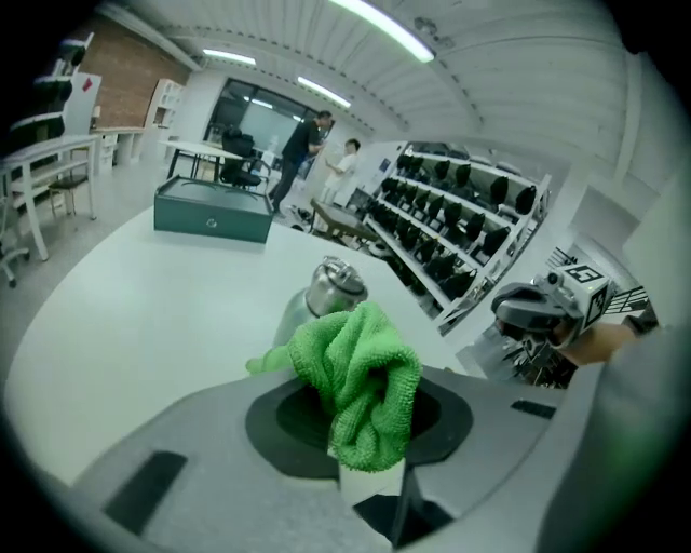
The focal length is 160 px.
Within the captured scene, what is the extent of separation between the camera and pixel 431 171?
190.7 cm

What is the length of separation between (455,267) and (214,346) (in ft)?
5.624

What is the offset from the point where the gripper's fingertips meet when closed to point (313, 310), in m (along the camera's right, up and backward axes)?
(-0.041, 0.024, -0.027)

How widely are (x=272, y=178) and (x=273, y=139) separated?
1114 millimetres

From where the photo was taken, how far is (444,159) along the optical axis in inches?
59.35

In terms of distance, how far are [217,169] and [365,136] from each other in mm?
4668

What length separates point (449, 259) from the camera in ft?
4.340

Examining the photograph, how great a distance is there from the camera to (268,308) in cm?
23.2

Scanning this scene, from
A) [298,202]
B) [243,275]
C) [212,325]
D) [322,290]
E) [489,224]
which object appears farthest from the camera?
[298,202]

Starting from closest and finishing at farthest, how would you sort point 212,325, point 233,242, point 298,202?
1. point 212,325
2. point 233,242
3. point 298,202

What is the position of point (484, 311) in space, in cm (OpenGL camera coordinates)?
(136.4, -36.3, -140.4)

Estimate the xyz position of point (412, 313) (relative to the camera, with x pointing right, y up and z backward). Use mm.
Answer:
(182, -112, -468)

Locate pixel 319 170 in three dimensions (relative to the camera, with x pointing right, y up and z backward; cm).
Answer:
(-100.0, 323.1, -439.7)

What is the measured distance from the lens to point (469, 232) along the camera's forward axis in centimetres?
121.9

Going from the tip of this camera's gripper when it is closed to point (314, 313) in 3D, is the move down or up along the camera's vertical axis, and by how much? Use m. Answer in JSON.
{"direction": "up", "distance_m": 0.021}

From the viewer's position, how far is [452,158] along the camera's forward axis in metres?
1.457

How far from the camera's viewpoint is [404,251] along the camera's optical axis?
1.947 metres

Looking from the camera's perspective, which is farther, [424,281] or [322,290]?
[424,281]

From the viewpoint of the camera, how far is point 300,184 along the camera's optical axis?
4444mm

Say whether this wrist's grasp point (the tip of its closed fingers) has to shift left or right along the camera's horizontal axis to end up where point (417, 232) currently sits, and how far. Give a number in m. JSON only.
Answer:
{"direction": "right", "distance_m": 0.713}

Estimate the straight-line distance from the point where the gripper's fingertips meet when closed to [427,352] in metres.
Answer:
0.319

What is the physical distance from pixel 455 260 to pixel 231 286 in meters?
1.571

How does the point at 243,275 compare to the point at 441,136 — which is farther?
the point at 441,136

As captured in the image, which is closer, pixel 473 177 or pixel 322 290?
pixel 322 290

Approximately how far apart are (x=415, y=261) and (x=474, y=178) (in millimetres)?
1178

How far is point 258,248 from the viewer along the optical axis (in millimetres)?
326

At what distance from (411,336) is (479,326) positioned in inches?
64.97
